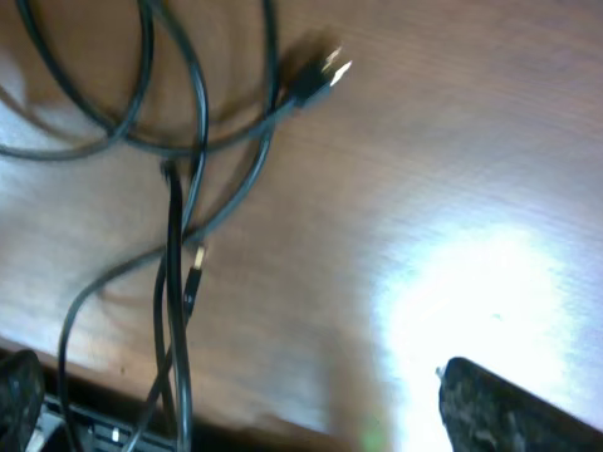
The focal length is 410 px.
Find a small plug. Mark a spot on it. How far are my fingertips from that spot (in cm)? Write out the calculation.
Where the fingertips would meet: pixel (244, 374), depth ≈ 9.5 cm
Small plug: pixel (322, 70), depth ≈ 19.0 cm
Ahead = object depth − fingertip depth = 19.0 − 9.5 = 9.5 cm
Right of the fingertips ≈ 3.6 cm
Down from the fingertips ≈ -10.7 cm
Straight-line distance = √(ahead² + right² + down²) = √(9.5² + 3.6² + (-10.7)²) = 14.8 cm
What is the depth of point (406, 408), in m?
0.28
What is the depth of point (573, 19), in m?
0.16
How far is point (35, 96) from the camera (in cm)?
23.2
